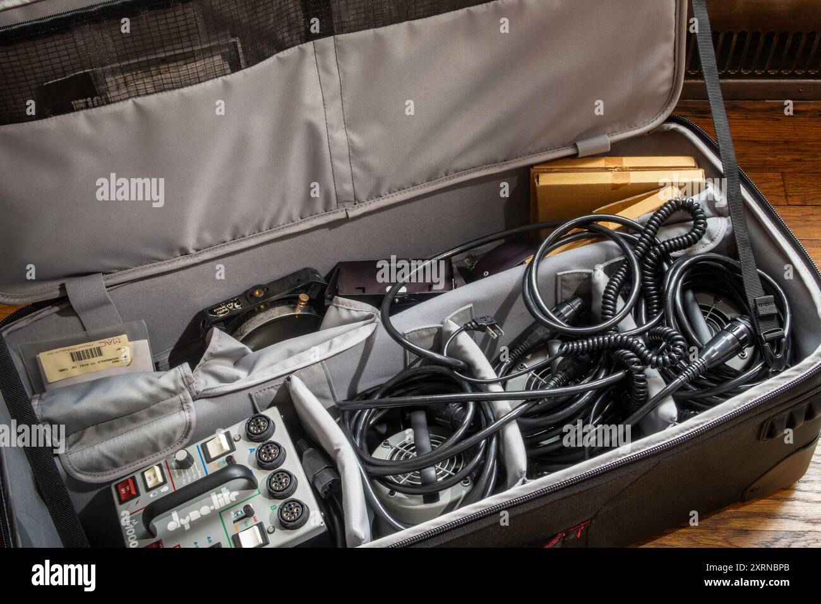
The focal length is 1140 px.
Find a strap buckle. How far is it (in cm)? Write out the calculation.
Location: (771, 333)
Endpoints: (762, 295), (779, 371)
Span in the image = sqrt((779 - 762)**2 + (371 - 295)**2) = 78 px
True span ~ 8.3 cm
Distance = focal length * true span / span in the image = 1140 * 8.3 / 78 = 121.3 cm
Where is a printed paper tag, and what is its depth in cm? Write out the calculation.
Location: (85, 357)
Endpoints: (40, 366), (131, 349)
Span in the image = sqrt((131 - 40)**2 + (366 - 349)**2) = 93 px
True span ~ 10.4 cm
Distance = focal length * true span / span in the image = 1140 * 10.4 / 93 = 127.5 cm
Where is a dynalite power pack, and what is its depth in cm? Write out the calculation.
Location: (222, 492)
Endpoints: (117, 510), (306, 479)
Span in the image = sqrt((306 - 117)**2 + (510 - 479)**2) = 192 px
True span ~ 19.6 cm
Distance = focal length * true span / span in the image = 1140 * 19.6 / 192 = 116.4 cm
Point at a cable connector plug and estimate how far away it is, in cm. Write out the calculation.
Location: (319, 469)
Endpoints: (300, 439), (333, 493)
Span in the image = sqrt((333 - 300)**2 + (493 - 439)**2) = 63 px
True span ~ 6.7 cm
Distance = focal length * true span / span in the image = 1140 * 6.7 / 63 = 121.2 cm
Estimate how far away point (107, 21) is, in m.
1.143
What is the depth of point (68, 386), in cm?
127.3
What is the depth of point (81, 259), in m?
1.255
